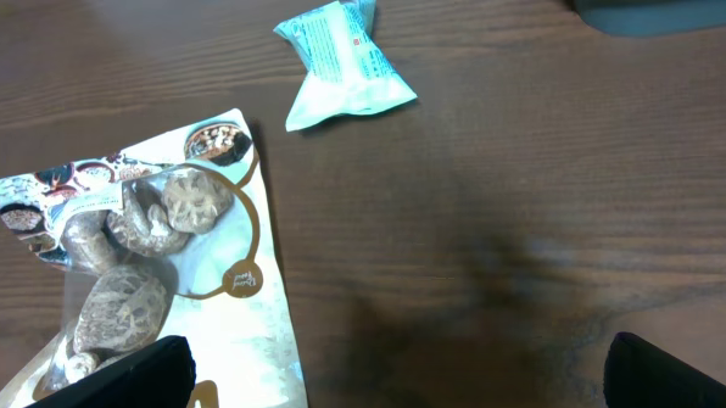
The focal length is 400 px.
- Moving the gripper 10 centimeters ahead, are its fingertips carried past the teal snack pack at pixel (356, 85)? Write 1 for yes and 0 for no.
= 0
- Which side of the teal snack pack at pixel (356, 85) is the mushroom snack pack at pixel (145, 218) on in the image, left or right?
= left
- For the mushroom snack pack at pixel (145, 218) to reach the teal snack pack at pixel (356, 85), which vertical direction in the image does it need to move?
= up
